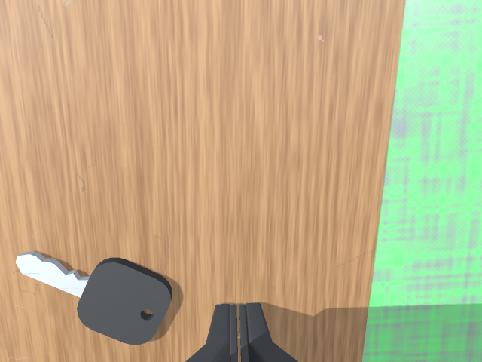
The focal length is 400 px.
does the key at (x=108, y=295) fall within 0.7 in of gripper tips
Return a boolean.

false

